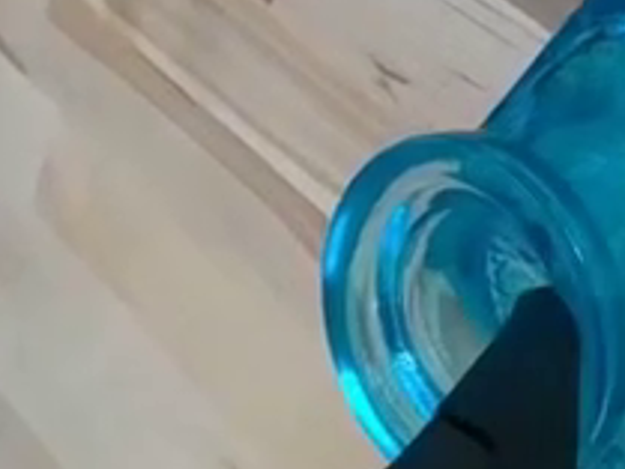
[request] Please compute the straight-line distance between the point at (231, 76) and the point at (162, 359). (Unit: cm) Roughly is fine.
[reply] 11 cm.
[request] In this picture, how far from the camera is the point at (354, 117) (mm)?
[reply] 289 mm.
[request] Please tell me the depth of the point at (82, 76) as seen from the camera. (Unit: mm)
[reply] 371 mm.
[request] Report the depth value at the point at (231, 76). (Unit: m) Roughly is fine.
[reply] 0.32 m.
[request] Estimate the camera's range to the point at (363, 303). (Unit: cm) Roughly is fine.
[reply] 13 cm.
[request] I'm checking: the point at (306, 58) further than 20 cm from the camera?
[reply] Yes.
